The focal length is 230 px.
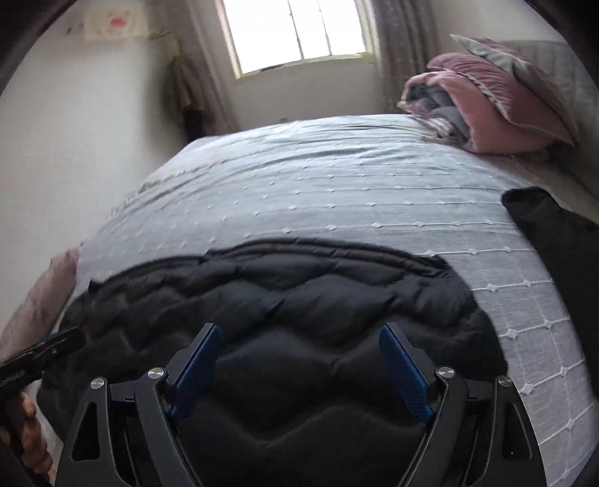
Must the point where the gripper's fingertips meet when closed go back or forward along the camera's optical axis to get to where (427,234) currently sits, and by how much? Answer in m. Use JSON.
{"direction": "forward", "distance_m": 0.190}

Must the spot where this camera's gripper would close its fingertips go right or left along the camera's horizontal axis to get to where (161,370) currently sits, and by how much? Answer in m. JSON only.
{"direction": "left", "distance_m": 0.053}

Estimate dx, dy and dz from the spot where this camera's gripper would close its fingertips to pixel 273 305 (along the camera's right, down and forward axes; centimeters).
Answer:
(-2.4, 0.2, 6.6)

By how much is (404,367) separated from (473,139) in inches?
31.78

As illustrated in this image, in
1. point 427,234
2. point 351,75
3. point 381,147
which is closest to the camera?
point 427,234

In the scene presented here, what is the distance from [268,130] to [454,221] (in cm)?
111.2

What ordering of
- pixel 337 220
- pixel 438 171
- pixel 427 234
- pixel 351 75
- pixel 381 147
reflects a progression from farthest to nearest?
pixel 351 75 → pixel 381 147 → pixel 438 171 → pixel 337 220 → pixel 427 234

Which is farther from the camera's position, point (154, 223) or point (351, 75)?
point (351, 75)

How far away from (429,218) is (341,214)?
0.16 metres

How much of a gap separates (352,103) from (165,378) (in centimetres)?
247.9

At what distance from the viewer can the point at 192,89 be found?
1522 millimetres

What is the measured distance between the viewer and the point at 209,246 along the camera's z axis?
0.40 meters

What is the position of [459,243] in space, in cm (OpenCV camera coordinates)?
(24.9, -2.8, 29.1)

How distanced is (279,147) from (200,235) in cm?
53.5

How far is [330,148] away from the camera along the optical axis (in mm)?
669

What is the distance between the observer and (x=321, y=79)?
1.71m

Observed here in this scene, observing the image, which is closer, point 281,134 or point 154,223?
point 154,223

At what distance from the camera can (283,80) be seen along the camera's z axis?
174.8cm

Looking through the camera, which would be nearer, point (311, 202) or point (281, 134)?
point (311, 202)

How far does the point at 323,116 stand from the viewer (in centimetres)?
198.2

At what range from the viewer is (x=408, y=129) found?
783 mm

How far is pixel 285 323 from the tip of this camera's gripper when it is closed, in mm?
60

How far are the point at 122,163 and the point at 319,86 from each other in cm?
193.9

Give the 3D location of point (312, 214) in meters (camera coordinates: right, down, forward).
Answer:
(0.023, -0.086, 0.410)

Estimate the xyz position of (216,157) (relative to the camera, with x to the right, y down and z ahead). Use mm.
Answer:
(-370, -460, 885)

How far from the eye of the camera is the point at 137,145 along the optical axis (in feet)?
4.57

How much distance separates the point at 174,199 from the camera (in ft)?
2.06
